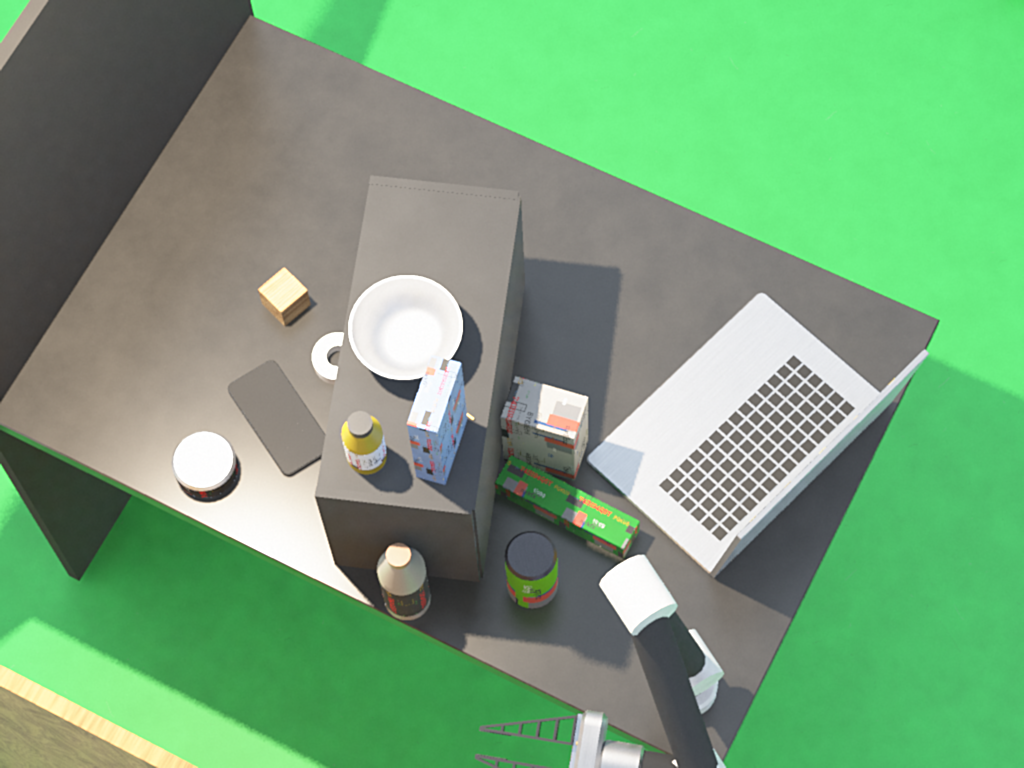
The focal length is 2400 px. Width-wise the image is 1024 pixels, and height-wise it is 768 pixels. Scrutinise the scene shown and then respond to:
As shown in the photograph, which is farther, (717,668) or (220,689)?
(220,689)

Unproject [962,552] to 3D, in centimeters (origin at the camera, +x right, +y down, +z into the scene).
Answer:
(71.9, 26.9, 383.2)

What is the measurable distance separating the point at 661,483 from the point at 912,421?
2.917 feet

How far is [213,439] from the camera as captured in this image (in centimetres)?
318.0

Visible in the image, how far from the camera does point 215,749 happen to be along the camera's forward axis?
3737mm

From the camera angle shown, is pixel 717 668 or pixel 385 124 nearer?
pixel 717 668

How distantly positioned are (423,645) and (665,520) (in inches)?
30.37

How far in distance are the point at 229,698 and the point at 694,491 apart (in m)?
0.982

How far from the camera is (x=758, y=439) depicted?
3.184 meters

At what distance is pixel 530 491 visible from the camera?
3135mm

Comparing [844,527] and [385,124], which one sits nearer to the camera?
[385,124]

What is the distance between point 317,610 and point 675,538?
879 mm

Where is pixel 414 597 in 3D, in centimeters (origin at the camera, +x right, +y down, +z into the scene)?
(-12.3, 27.0, 303.7)

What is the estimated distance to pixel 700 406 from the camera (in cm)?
320.5

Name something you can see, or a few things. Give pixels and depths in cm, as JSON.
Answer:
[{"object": "bottle", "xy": [364, 443], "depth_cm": 284.0}, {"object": "block", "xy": [284, 296], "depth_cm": 324.6}]

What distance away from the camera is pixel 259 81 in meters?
3.433

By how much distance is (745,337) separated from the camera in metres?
3.243

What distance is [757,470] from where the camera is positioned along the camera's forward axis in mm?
3167
